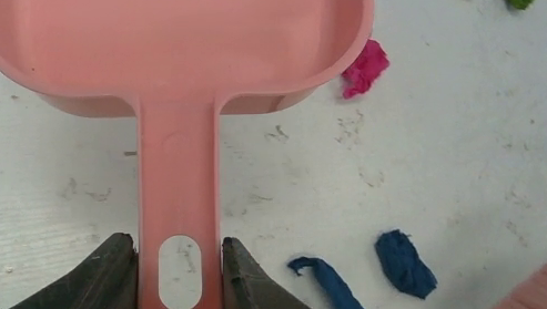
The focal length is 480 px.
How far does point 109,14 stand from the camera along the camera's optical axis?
16.2 cm

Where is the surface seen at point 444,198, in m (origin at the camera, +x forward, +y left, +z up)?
(0.460, -0.151, -0.041)

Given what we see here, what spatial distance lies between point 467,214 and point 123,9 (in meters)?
0.391

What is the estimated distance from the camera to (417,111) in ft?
1.553

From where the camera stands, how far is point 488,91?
1.676 feet

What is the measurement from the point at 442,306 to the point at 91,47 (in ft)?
1.246

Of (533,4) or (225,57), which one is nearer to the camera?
(225,57)

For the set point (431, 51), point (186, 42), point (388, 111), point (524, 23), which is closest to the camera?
point (186, 42)

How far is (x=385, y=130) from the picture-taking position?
455 millimetres

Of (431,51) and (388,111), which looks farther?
(431,51)

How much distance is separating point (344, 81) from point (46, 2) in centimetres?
32.4

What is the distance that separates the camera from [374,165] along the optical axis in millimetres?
441

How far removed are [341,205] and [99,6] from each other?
0.298 m

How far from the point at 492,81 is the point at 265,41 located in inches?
15.87

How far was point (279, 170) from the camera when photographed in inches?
16.00

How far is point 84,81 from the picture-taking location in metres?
0.159

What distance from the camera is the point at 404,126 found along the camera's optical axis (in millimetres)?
464

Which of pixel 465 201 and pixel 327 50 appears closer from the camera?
pixel 327 50

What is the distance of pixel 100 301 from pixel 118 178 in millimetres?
283

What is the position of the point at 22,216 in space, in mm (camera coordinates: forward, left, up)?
(321, 180, -44)

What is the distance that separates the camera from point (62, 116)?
349mm

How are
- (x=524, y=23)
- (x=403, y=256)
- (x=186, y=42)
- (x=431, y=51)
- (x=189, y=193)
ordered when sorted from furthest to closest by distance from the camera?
(x=524, y=23) > (x=431, y=51) > (x=403, y=256) > (x=186, y=42) > (x=189, y=193)

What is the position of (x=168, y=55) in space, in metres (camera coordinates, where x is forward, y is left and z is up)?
(0.166, 0.037, 0.034)
